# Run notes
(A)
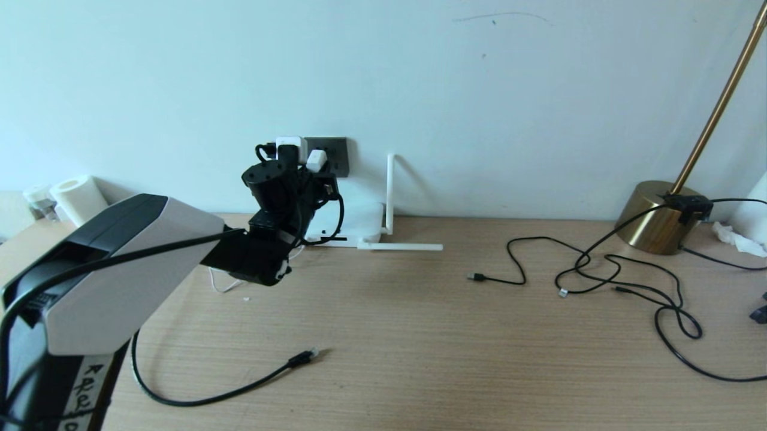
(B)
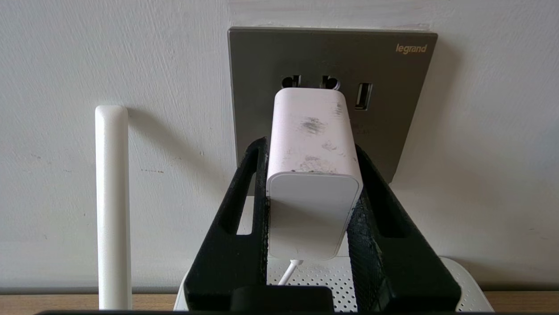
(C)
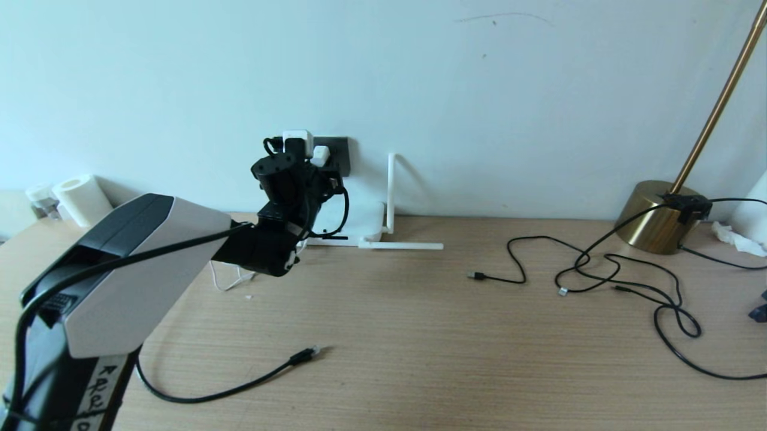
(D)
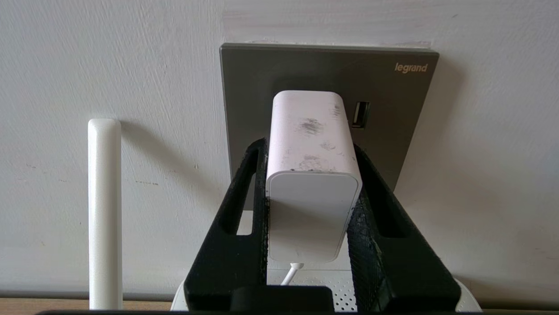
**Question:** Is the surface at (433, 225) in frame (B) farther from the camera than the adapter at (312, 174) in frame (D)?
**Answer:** yes

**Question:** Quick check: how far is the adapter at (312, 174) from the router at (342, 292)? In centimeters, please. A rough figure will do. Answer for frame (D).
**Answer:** 15

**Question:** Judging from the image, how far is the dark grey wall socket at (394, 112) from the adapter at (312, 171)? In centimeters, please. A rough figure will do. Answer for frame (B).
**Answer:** 7

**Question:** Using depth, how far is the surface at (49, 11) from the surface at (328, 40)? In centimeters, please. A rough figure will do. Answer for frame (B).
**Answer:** 12

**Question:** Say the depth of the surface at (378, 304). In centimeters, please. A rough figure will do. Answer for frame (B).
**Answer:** 7

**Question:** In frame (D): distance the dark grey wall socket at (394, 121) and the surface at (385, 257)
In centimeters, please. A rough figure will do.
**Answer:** 8

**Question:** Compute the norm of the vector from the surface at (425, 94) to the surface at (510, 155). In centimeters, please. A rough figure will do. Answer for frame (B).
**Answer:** 7

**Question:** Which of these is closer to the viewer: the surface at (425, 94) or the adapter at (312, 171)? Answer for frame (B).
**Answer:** adapter at (312, 171)

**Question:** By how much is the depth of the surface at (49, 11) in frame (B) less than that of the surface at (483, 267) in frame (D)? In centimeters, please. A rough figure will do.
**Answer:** 8

